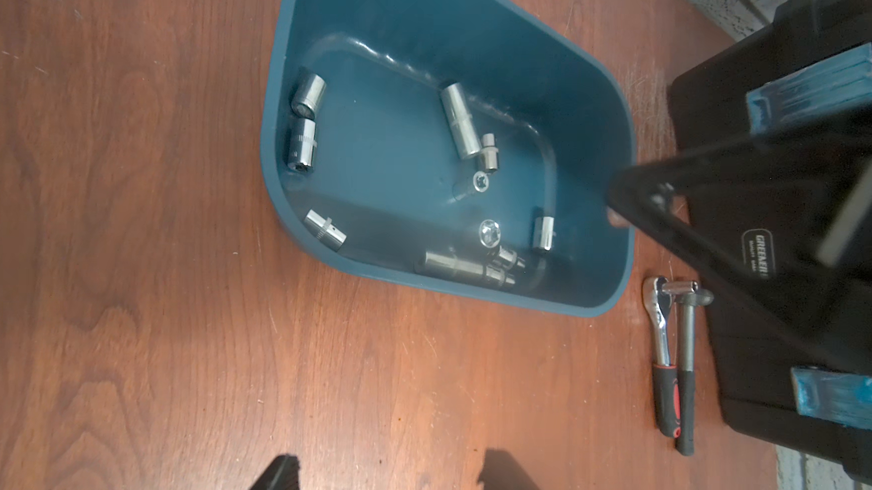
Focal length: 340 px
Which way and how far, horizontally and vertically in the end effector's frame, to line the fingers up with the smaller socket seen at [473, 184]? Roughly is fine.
Right: 5 centimeters, then up: 3 centimeters.
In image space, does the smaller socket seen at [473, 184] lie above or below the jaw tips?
Above.
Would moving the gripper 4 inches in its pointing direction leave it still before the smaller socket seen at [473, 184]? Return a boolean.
True
